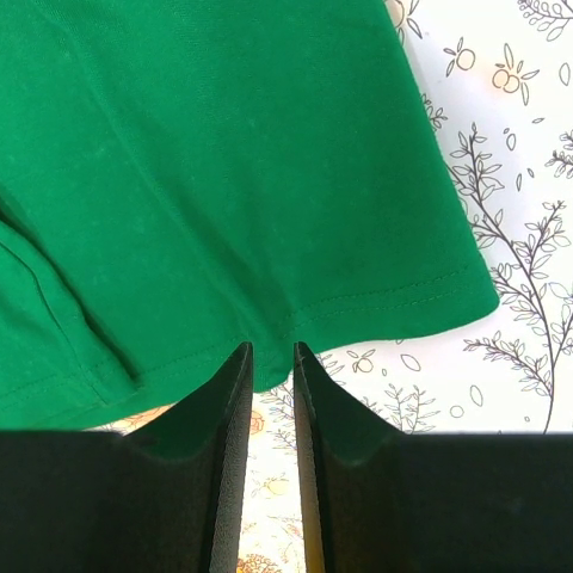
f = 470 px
The green cloth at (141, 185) left of the gripper? Reply YES or NO. YES
how far do the fingers have to go forward to get to the green cloth
Roughly is fine. Answer in a sentence. The green cloth is 6 centimeters ahead.
